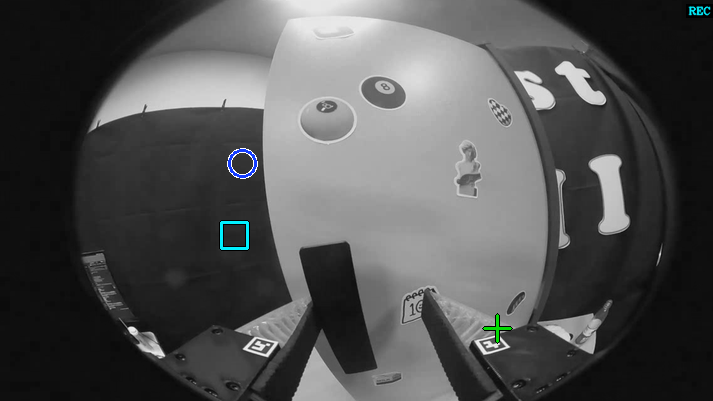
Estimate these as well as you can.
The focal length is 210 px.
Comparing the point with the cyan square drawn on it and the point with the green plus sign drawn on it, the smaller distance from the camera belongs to the point with the green plus sign drawn on it.
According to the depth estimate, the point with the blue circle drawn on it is 102.6 cm from the camera.
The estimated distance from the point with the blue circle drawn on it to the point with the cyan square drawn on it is 45.8 cm.
